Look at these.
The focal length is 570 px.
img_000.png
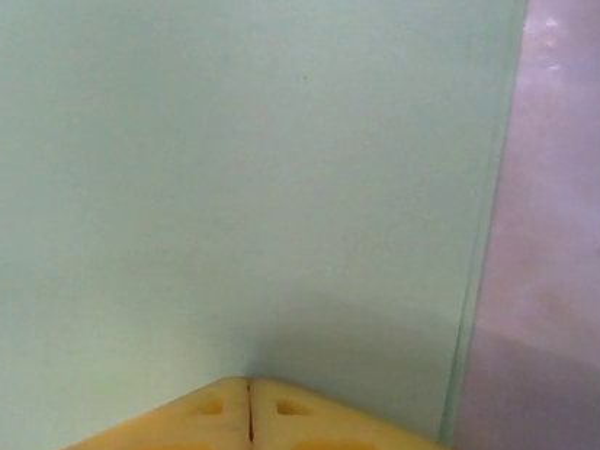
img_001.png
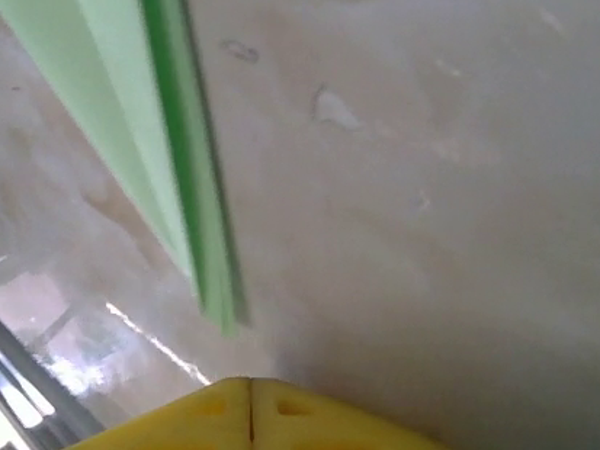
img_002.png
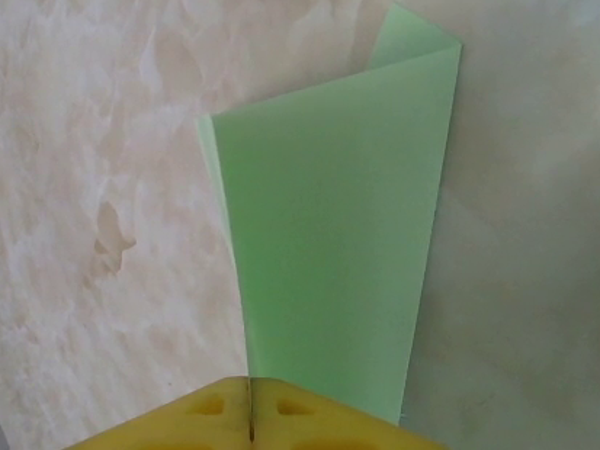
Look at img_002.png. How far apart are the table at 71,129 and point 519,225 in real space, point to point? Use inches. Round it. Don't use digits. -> Eight inches
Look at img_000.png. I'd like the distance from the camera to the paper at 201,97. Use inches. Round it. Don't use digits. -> Three inches
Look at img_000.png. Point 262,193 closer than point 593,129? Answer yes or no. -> No
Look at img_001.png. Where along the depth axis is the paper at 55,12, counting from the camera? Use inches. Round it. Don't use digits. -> Four inches
